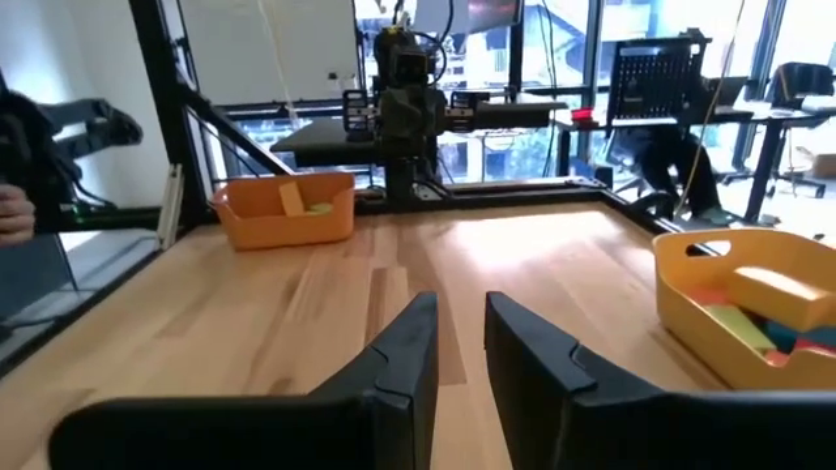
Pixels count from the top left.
### the orange rectangular plastic bin at pixel x=259, y=227, width
(Unit: cm) A rough figure will do.
18

### What's the depth of the orange rectangular plastic bin at pixel x=259, y=227 in this frame? (Unit: cm) A rough figure will do.
60

